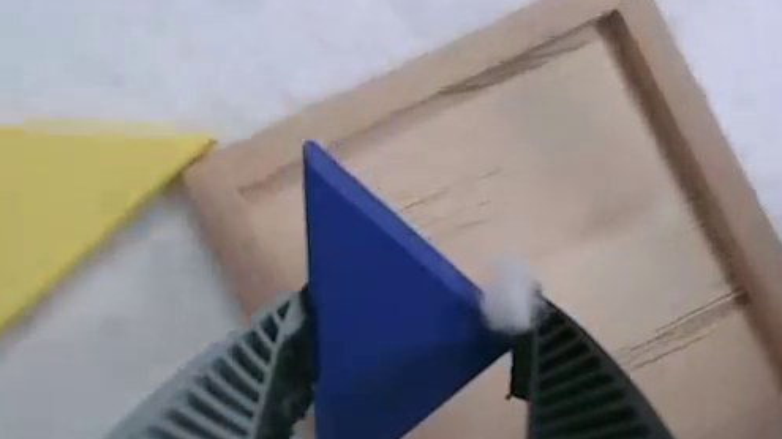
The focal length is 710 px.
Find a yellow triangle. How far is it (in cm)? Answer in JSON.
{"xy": [16, 213], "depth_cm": 16.1}
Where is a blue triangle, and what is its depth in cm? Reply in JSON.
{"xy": [386, 316], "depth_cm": 11.4}
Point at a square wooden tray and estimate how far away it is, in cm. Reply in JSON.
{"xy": [694, 207], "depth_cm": 18.0}
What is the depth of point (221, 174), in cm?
17.3
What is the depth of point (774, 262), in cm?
17.4
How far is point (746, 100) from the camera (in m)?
0.18
